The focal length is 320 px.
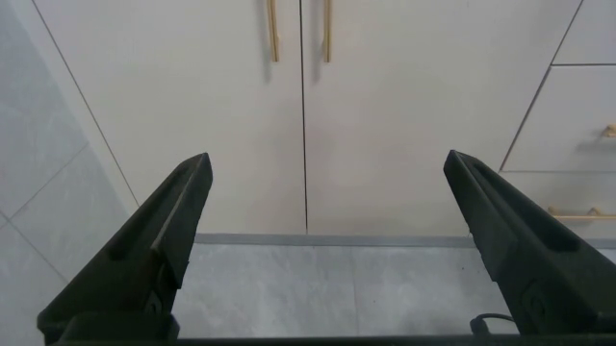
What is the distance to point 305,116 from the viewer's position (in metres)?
0.561

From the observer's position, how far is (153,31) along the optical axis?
0.468 metres

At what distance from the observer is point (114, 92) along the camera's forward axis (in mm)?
539

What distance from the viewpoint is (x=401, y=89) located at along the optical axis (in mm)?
521

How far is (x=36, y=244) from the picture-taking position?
1.711ft

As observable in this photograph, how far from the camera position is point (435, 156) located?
613mm

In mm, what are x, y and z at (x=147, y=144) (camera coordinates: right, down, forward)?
(-307, -63, 613)

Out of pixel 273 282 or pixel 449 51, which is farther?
pixel 273 282

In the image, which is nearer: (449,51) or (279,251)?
(449,51)

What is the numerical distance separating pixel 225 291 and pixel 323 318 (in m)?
0.249

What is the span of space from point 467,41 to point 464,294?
598mm

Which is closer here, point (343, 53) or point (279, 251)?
point (343, 53)

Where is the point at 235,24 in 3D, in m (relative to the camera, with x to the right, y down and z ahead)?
(-0.101, -0.223, 0.458)

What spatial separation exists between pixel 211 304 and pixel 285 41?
61.8cm

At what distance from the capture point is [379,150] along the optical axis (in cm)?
60.8

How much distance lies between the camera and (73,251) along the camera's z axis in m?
0.591

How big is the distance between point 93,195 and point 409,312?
2.414 feet

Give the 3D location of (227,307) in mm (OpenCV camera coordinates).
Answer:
(-185, 312, 753)

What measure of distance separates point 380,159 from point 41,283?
0.641 meters

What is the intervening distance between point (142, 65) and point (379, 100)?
0.392m

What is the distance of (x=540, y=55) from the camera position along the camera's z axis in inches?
18.70
